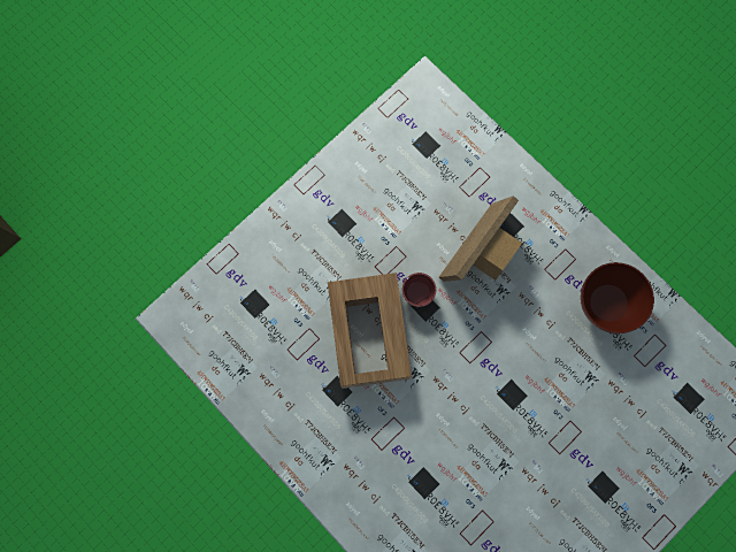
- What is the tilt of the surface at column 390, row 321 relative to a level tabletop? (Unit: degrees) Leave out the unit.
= 0
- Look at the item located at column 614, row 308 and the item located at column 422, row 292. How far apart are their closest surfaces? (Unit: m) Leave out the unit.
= 0.199
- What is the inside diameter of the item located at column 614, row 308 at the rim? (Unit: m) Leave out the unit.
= 0.094
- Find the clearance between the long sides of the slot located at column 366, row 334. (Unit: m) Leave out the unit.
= 0.046
